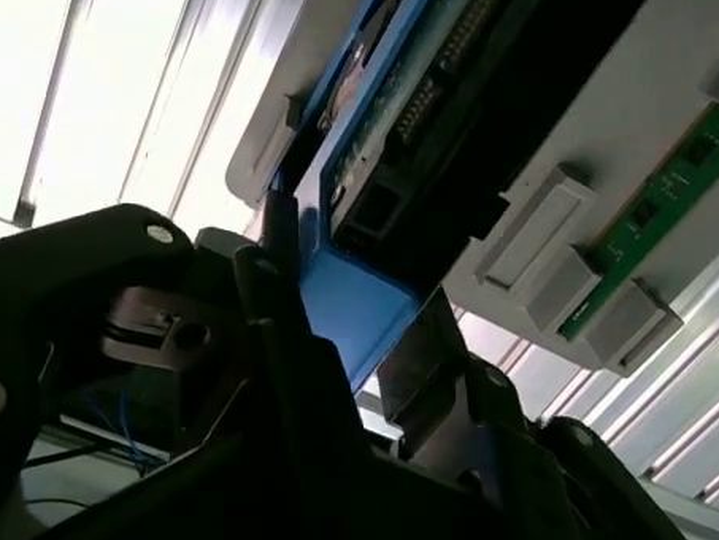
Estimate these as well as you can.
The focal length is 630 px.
Q1. What is the depth value of pixel (x=543, y=261) in mm? Just the number.
A1. 277

Q2. From the viewpoint of this shot, is pixel (x=397, y=62) under 300 millimetres away?
A2. Yep.

Q3. Give an estimate of the distance between pixel (x=654, y=124) and pixel (x=221, y=0). [mm] Just the number.
A3. 173

Q4. If you stretched a string from pixel (x=315, y=50) straight to pixel (x=543, y=261), how long would it be in mm? Just the number.
A4. 129

Q5. Which is the more distant of pixel (x=221, y=0) and pixel (x=381, y=231)?
A5. pixel (x=221, y=0)

